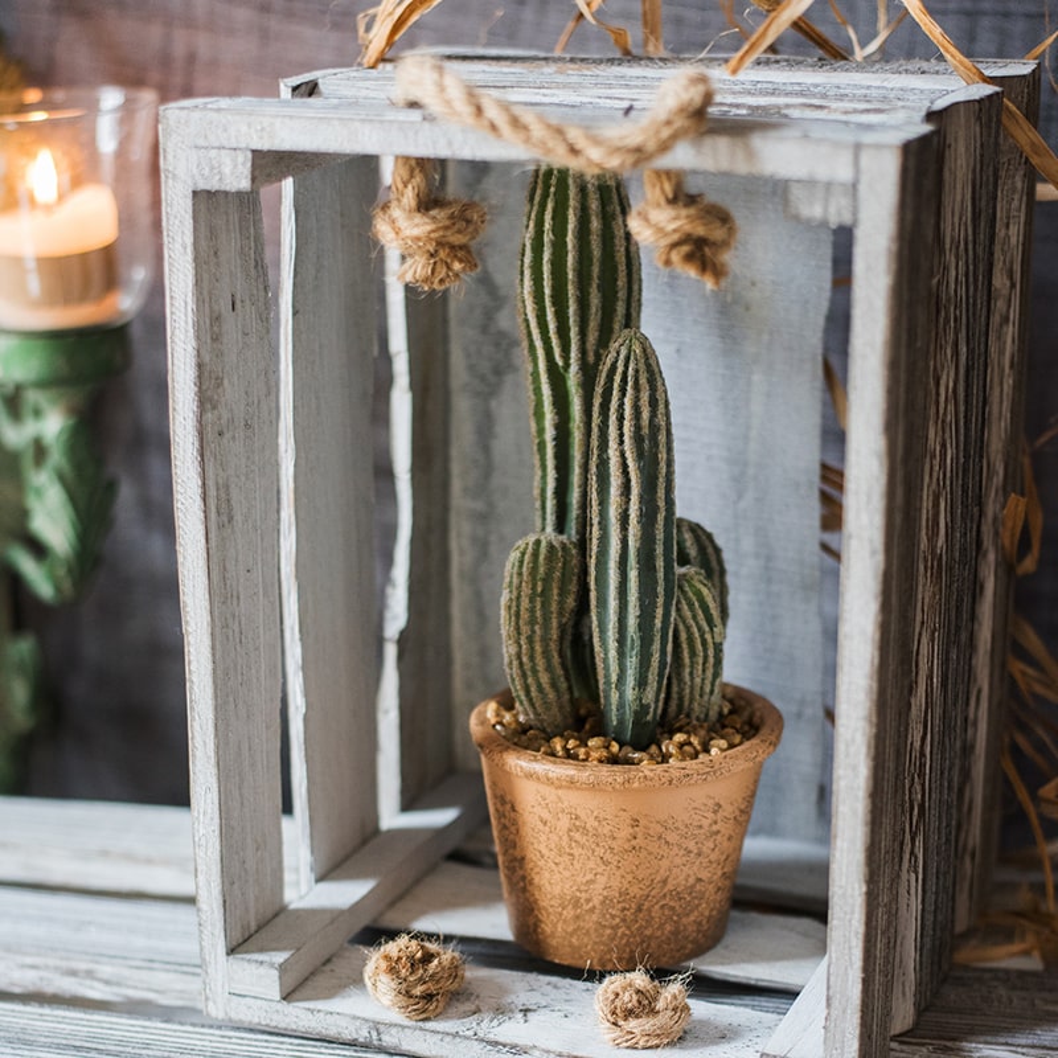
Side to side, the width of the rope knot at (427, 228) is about 1.3 inches.
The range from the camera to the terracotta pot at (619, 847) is 32.5 inches.
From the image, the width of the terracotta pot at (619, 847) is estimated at 3.3 inches.
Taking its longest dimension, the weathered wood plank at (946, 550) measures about 11.9 inches.
